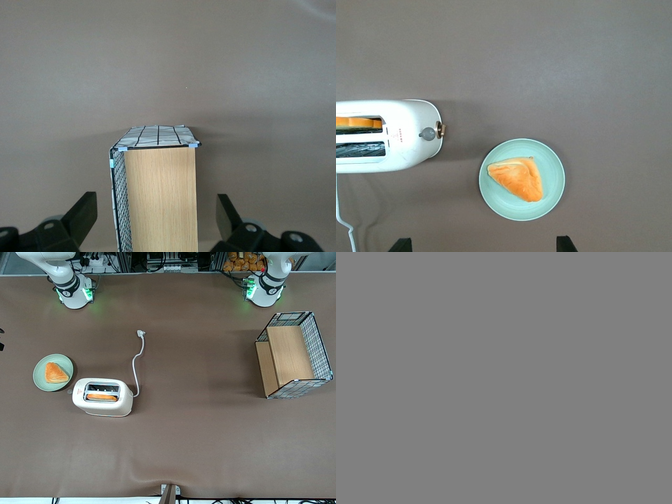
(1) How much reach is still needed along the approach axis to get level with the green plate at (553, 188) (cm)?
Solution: Around 41.9 cm forward.
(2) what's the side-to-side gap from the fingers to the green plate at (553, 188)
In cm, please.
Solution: It comes to 13.0 cm right.
